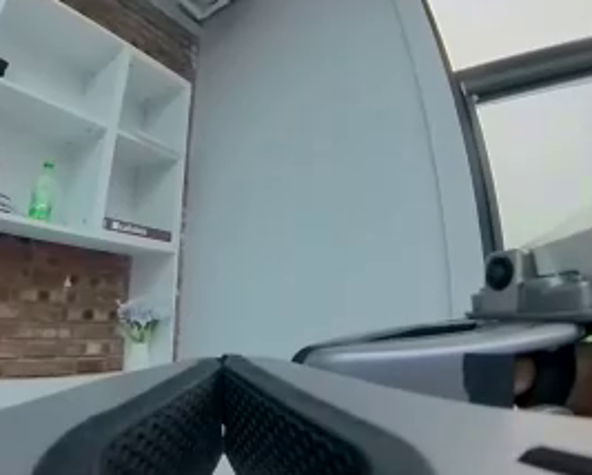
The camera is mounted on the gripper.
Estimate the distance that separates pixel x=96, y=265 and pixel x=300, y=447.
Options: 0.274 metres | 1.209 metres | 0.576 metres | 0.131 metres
1.209 metres
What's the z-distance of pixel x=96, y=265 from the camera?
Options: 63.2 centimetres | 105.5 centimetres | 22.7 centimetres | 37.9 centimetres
105.5 centimetres
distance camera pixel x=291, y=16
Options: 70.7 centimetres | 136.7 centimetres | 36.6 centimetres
136.7 centimetres
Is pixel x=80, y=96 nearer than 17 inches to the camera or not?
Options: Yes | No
No
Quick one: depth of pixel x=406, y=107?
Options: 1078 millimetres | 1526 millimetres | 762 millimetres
1078 millimetres
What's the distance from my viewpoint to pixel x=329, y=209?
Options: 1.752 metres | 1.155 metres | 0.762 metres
1.155 metres
